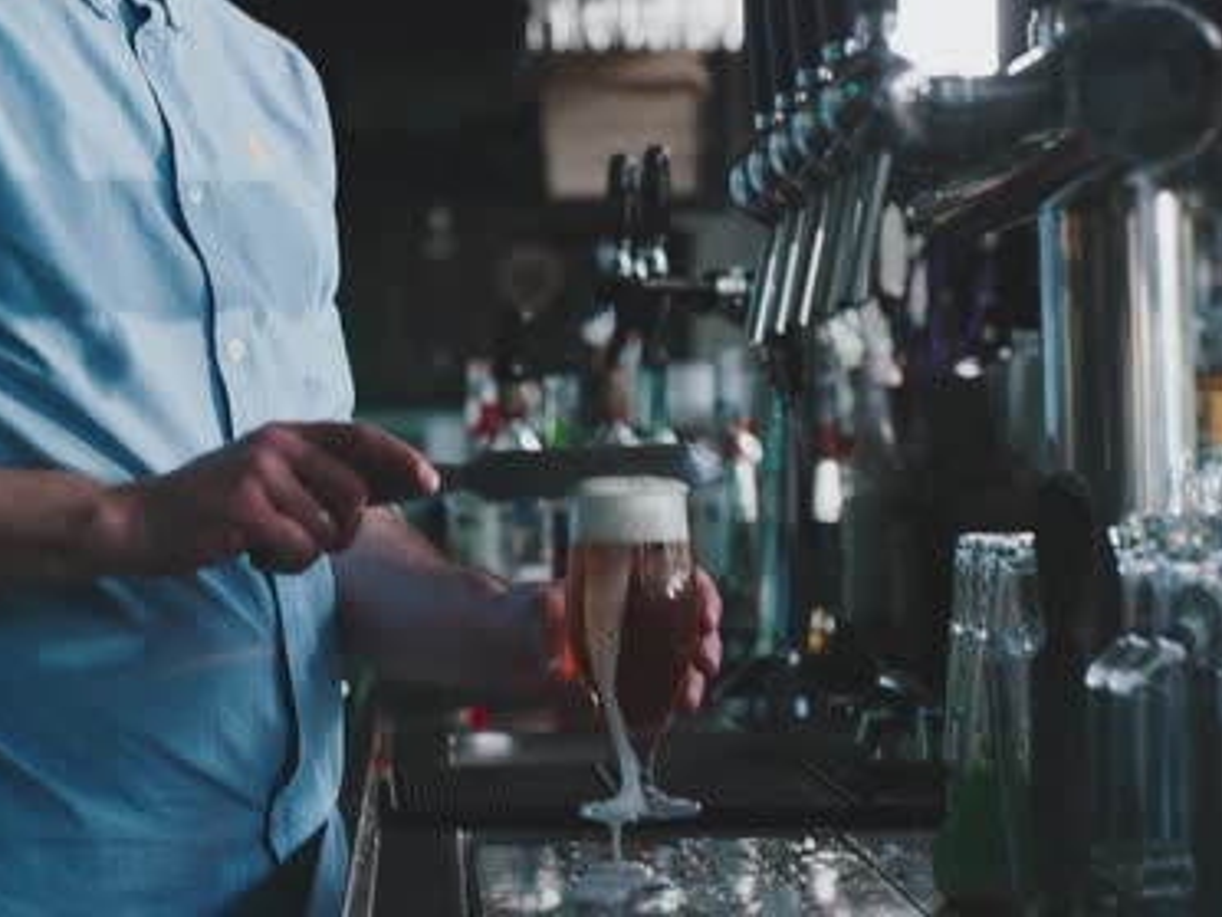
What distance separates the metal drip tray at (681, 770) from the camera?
Its depth is about 1.9 meters.
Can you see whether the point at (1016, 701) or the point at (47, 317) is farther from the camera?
The point at (47, 317) is deeper.
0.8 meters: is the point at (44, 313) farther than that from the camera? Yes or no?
Yes.
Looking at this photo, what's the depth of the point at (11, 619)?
1.7 meters from the camera.
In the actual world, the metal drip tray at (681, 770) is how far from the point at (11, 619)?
I get 0.5 meters.
